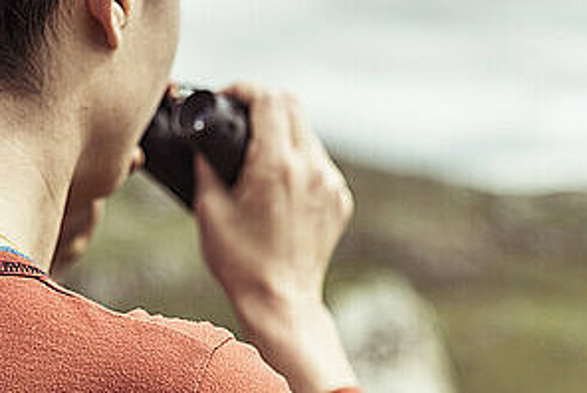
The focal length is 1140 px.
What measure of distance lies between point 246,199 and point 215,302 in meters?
16.8

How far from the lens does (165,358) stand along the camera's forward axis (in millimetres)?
876

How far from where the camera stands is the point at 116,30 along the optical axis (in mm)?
1048

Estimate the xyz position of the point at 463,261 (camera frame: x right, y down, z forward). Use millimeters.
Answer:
(4130, 1572, 27527)

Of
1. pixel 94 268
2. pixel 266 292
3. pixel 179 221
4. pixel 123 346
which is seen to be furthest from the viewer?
pixel 179 221

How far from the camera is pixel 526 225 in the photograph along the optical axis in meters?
30.0

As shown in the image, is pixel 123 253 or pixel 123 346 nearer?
pixel 123 346

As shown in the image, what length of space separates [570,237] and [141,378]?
28.9m

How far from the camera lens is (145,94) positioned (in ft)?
3.80

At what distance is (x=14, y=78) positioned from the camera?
102cm

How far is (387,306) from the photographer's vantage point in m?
10.2

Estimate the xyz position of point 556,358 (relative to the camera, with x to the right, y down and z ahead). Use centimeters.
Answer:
(491, 303, 2095)

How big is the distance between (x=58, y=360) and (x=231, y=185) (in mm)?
566

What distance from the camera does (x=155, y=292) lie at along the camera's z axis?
1923 centimetres

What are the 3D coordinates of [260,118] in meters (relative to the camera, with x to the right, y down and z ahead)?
(-0.04, -0.10, 1.41)

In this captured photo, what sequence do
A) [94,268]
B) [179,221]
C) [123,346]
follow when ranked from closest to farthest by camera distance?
[123,346] < [94,268] < [179,221]

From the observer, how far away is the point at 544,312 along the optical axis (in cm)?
2416

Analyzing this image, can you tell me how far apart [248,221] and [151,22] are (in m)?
0.33

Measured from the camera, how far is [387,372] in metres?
9.82

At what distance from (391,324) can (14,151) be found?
913cm

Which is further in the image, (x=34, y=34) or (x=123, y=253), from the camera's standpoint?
(x=123, y=253)

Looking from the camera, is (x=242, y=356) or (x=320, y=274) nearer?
(x=242, y=356)

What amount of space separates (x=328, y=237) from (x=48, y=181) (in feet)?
1.37
